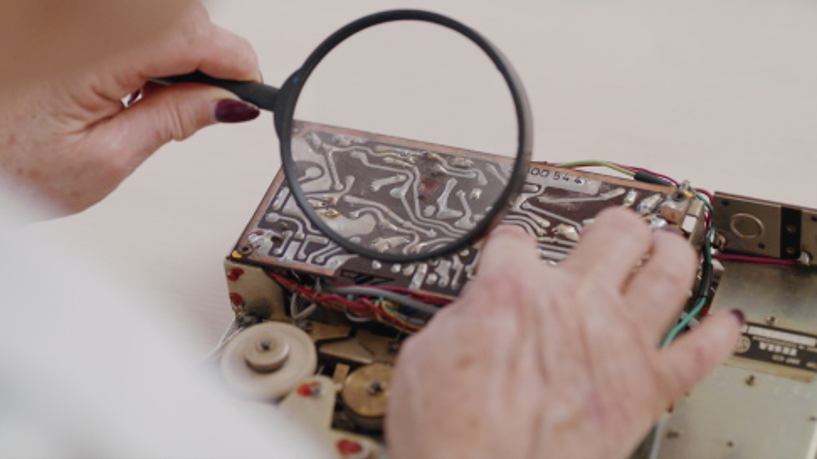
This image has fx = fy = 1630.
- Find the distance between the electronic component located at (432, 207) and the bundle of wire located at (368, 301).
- I'd say 4.9 centimeters.
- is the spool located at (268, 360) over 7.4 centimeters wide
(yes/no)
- No.
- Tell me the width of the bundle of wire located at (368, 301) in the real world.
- Maybe 1.3 centimeters.
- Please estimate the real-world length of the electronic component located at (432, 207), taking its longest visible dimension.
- Approximately 17.0 centimeters.
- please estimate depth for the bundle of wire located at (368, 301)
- Around 60.7 centimeters.
